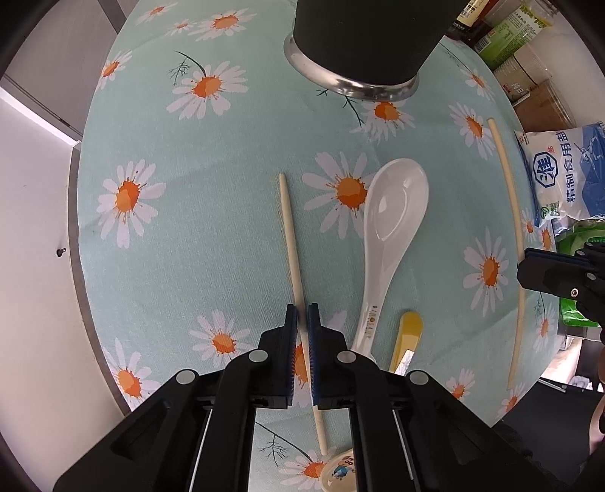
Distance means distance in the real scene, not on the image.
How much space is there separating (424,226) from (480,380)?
0.504ft

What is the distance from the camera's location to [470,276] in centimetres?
14.3

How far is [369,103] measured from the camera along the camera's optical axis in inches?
5.60

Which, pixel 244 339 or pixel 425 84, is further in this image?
pixel 425 84

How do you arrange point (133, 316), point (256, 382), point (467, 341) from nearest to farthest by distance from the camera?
1. point (256, 382)
2. point (133, 316)
3. point (467, 341)

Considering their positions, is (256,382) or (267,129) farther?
(267,129)

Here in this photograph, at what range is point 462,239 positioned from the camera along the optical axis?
0.470ft

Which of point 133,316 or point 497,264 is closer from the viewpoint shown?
point 133,316

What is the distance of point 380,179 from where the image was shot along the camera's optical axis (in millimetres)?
112

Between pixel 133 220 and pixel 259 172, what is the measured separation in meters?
0.089

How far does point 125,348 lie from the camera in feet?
0.384

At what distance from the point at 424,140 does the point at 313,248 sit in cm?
11.9

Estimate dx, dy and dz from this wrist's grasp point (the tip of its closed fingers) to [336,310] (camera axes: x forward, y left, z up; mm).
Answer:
(2, -19, 1)

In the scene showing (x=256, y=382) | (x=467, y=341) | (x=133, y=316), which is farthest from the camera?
(x=467, y=341)

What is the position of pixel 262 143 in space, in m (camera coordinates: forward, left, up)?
(0.133, 0.026, 0.068)

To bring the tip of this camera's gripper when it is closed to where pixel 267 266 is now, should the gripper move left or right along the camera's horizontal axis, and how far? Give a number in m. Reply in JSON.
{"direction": "left", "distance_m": 0.020}

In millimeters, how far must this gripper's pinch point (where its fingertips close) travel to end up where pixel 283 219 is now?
55

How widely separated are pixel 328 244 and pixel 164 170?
0.116 metres

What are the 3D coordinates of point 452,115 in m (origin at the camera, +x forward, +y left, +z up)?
(0.150, -0.132, 0.123)

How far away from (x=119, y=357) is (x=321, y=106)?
22.9cm

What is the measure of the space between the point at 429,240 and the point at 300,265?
87 millimetres

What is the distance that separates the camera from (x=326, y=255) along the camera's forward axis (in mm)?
133

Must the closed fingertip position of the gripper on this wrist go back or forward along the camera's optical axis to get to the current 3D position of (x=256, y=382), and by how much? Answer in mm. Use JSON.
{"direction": "back", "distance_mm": 59}

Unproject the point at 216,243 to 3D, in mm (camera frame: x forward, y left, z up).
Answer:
(127, 50, 5)

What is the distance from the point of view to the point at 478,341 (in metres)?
0.142

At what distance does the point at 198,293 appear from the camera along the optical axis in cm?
12.5

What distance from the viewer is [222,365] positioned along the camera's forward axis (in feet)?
0.407
